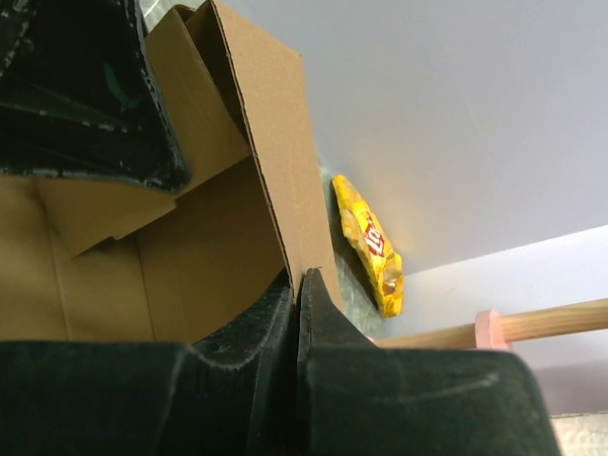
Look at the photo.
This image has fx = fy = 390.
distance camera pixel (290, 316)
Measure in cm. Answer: The camera is 9.9 cm from pixel (290, 316).
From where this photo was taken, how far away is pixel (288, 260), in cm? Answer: It's about 13.1 cm away.
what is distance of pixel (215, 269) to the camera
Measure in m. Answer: 0.223 m from the camera.
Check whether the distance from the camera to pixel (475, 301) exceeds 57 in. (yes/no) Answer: No
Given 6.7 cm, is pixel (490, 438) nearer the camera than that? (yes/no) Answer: Yes
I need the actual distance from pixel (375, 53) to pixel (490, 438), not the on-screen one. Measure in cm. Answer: About 55.6 cm.
